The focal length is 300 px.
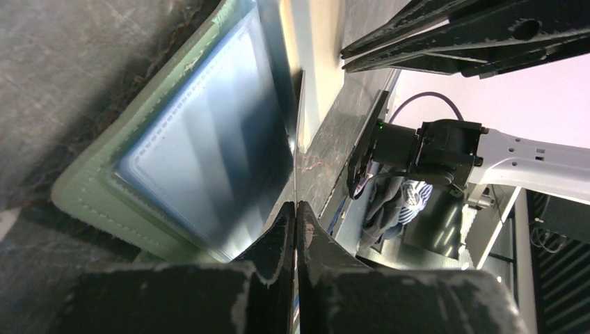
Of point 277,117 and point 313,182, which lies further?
point 313,182

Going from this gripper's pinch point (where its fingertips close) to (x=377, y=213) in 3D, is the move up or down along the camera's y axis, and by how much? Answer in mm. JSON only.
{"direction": "down", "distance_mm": 102}

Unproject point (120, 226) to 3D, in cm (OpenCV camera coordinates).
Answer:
(-4.5, 1.5, 7.5)

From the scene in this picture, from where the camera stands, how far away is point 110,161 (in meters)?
0.07

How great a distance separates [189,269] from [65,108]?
5.2cm

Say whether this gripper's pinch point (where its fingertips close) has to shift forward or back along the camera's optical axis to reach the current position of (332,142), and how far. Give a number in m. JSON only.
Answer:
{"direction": "forward", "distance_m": 0.128}

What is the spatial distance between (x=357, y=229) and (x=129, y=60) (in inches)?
27.06

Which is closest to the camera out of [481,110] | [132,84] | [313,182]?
[132,84]

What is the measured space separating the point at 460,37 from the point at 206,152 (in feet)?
0.41

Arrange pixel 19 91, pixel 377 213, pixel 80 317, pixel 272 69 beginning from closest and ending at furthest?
1. pixel 80 317
2. pixel 19 91
3. pixel 272 69
4. pixel 377 213

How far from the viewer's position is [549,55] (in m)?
0.15

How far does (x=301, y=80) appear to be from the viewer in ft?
0.44

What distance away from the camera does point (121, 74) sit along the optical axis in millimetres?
71

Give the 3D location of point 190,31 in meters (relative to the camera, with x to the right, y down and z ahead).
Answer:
(-0.032, -0.040, 0.087)

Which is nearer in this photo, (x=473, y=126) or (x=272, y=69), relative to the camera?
(x=272, y=69)

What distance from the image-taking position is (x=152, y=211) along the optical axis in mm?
82

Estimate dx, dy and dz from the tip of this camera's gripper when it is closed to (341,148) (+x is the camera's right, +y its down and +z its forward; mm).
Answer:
(47, -39, 174)

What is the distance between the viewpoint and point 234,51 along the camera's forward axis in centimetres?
9.3

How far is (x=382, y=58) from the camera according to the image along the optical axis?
6.16 inches

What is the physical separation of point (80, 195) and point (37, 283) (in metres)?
0.02

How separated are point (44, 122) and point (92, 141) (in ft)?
0.04

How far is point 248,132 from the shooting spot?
0.12 m

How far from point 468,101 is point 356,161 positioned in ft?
1.45

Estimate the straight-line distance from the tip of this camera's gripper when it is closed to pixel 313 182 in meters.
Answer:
0.11

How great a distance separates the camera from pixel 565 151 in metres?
0.36

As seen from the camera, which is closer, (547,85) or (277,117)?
(277,117)

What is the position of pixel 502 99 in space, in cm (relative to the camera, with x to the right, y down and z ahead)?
(43.7, -14.8, 64.3)
